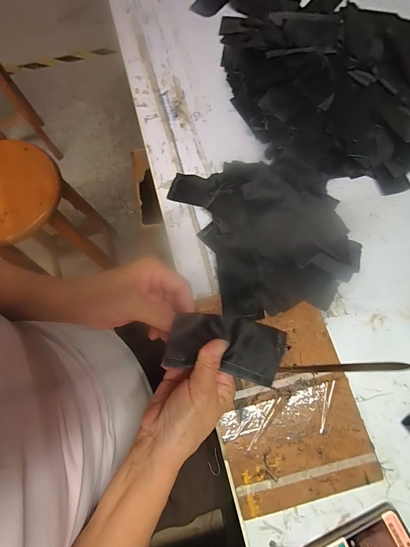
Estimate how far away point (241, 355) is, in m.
0.230
